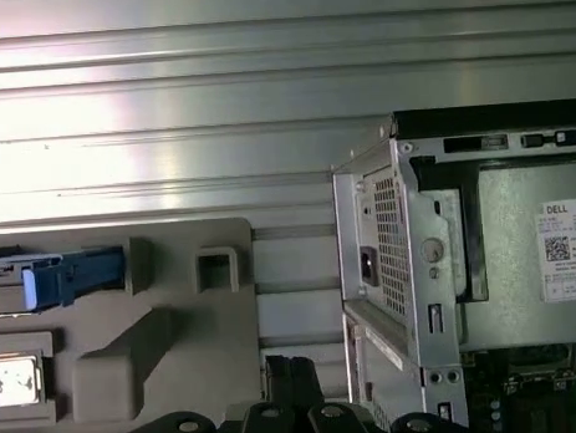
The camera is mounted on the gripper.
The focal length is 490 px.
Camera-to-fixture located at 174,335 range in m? 0.355
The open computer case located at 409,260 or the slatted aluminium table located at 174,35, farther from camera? slatted aluminium table
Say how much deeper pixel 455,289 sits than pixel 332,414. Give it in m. 0.086
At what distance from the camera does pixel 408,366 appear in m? 0.210
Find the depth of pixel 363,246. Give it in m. 0.337
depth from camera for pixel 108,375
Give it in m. 0.216
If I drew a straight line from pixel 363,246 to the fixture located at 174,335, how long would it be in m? 0.149
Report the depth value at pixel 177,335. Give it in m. 0.356
